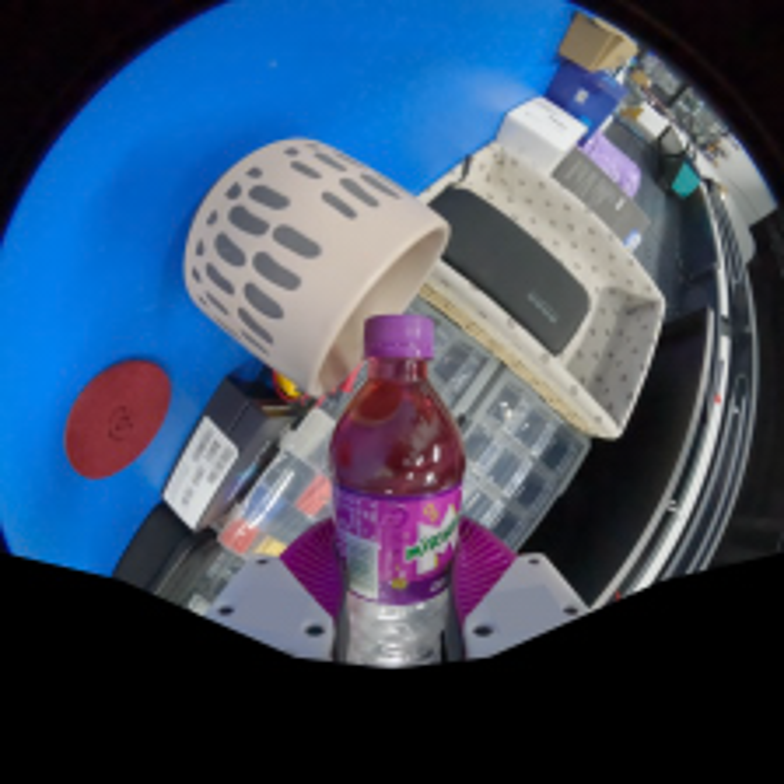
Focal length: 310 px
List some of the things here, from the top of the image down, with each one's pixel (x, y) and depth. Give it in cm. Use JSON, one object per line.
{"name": "beige perforated basket", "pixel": [299, 243], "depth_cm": 8.3}
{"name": "black box", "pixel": [236, 435], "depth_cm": 21.6}

